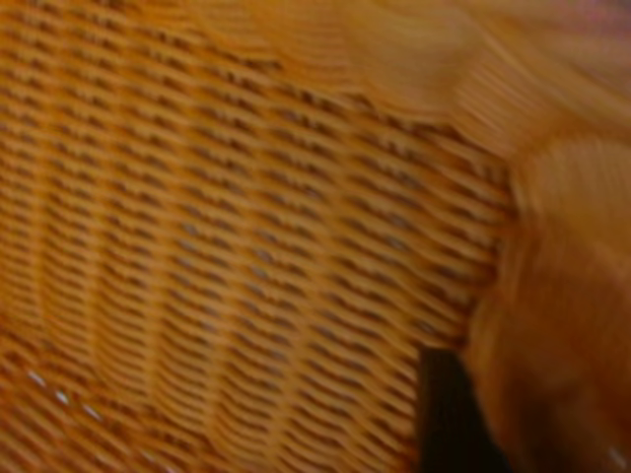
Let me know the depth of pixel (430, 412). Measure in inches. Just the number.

3.9

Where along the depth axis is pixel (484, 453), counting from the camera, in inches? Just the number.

3.4

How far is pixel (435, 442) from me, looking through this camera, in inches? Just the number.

3.5

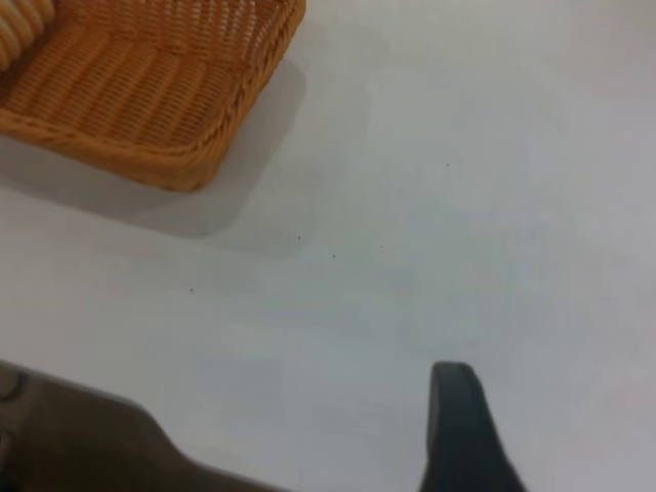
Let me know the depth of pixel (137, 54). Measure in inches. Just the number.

20.9

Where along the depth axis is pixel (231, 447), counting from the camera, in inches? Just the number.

15.8

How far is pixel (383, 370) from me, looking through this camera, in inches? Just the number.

17.0

